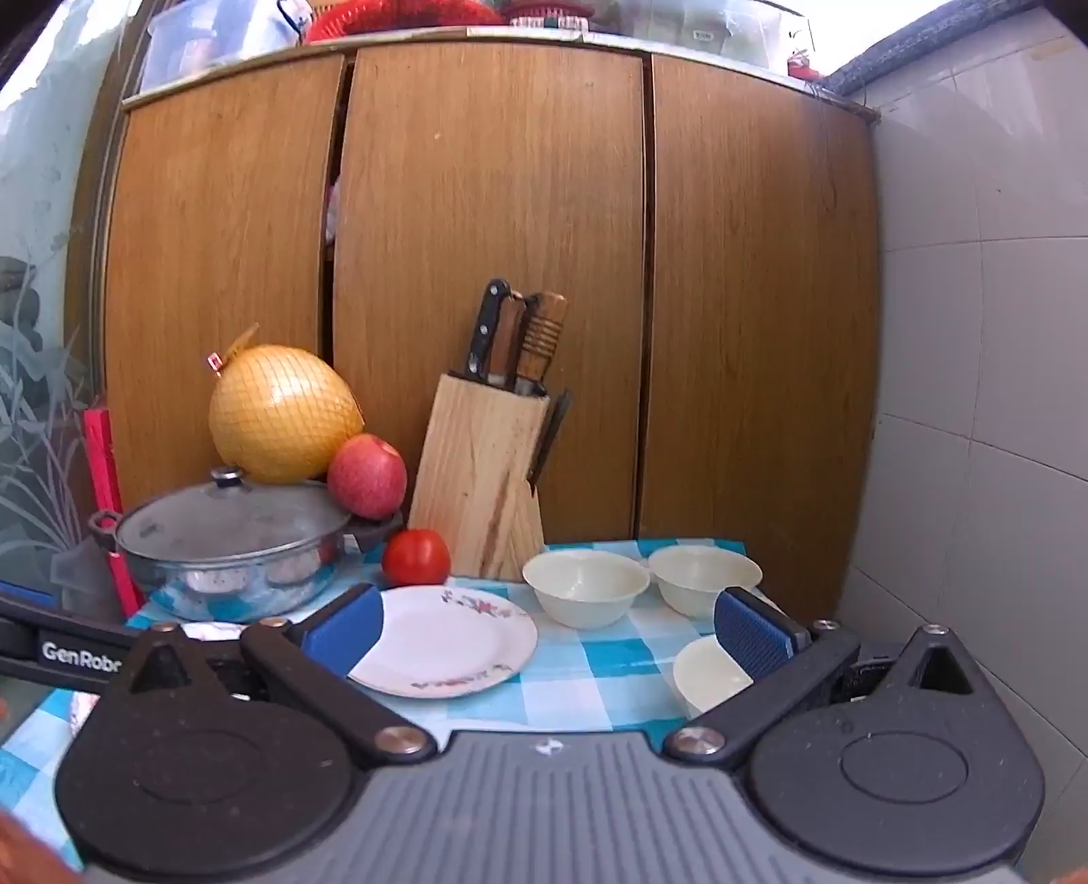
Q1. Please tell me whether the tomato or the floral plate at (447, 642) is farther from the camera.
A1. the tomato

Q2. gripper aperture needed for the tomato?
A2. 6.9 cm

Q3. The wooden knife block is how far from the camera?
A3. 52.2 cm

